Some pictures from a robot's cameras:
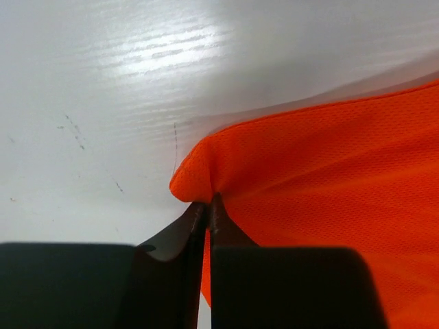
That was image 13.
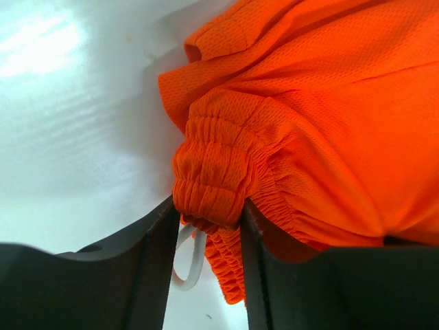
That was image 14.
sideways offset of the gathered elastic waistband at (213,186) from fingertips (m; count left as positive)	-0.003
